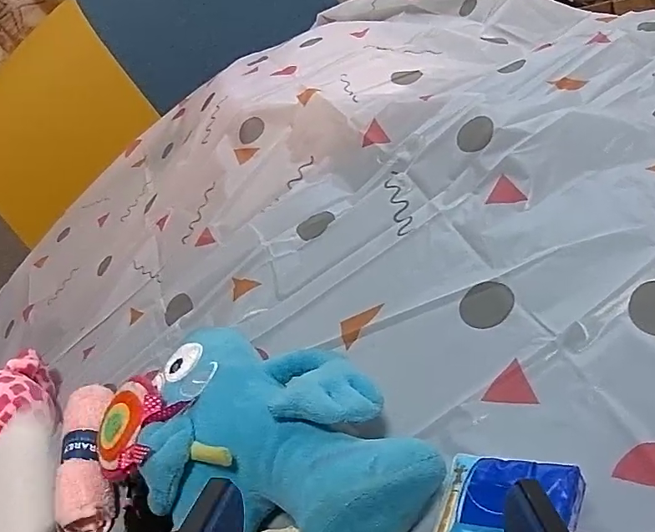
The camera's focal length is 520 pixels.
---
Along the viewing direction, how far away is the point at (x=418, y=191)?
It's 35.7 cm away.
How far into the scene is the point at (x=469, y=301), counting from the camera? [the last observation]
27.4 cm, roughly.
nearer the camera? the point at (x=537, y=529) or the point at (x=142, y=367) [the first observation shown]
The point at (x=537, y=529) is the nearer one.
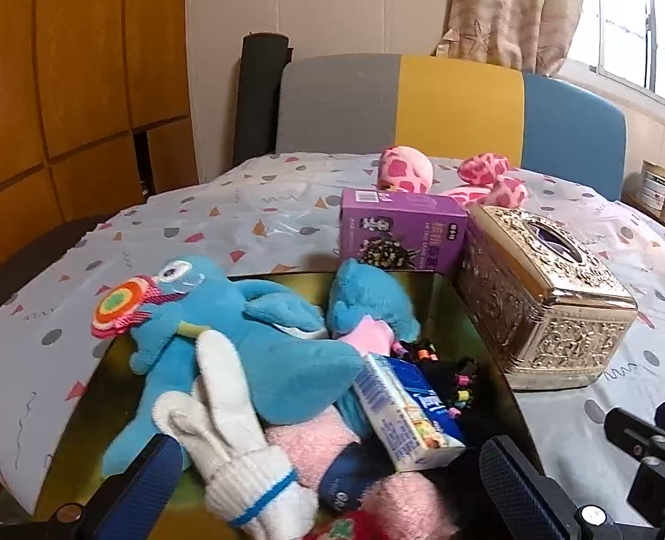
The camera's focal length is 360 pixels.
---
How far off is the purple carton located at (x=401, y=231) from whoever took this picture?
It's about 32.9 cm away.
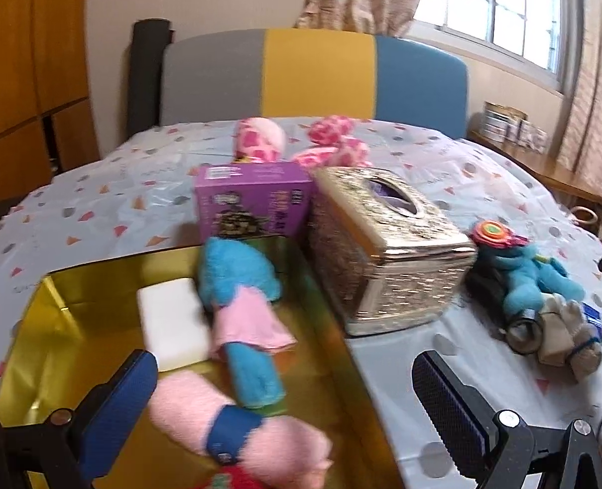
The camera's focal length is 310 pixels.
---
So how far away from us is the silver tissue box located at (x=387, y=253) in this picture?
It's roughly 22.4 cm from the lens.
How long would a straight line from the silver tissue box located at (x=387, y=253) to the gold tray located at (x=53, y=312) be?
About 34.2 cm, straight-line.
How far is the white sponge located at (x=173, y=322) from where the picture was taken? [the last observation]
24.7 cm.
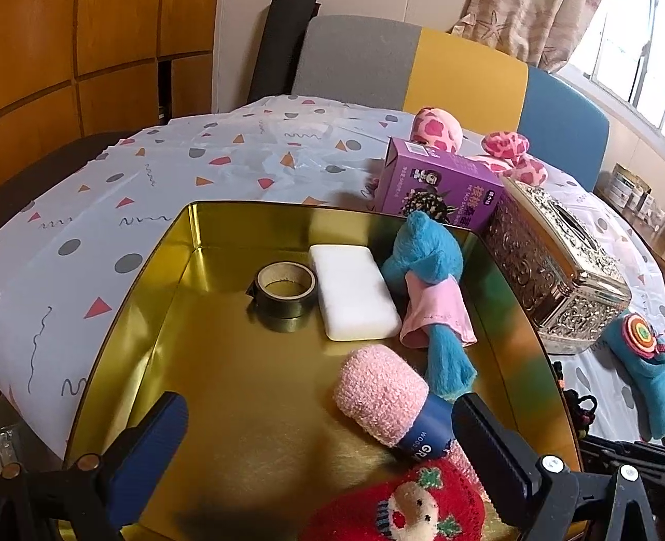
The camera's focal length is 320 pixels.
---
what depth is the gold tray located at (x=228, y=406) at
About 18.1 cm from the camera.
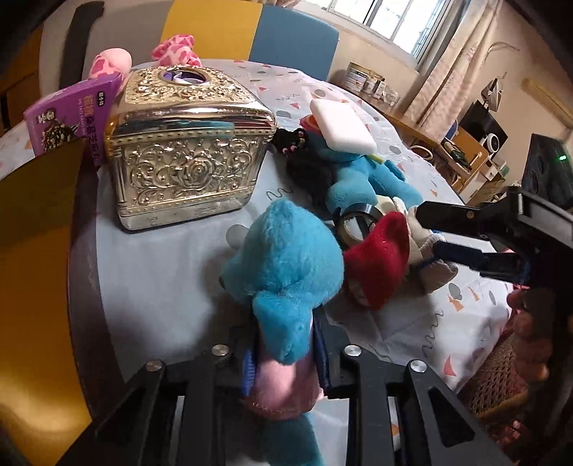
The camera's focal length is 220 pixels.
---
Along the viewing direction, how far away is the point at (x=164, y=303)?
Maybe 12.9 cm.
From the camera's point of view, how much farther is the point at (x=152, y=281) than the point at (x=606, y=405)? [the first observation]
30.8 cm, approximately.
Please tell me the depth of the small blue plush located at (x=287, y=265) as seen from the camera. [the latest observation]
Roughly 9.5 cm from the viewpoint.
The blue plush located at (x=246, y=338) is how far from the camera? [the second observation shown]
About 21.0 cm from the camera.
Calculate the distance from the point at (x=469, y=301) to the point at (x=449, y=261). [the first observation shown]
Looks like 3.6 cm.
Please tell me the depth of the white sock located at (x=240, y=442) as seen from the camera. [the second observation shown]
Approximately 16.2 cm.
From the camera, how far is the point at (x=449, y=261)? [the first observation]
Roughly 30.2 cm from the viewpoint.
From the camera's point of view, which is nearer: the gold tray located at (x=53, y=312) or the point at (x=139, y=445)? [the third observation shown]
The closer one is the point at (x=139, y=445).
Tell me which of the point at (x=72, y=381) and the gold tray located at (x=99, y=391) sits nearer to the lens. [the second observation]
The gold tray located at (x=99, y=391) sits closer.
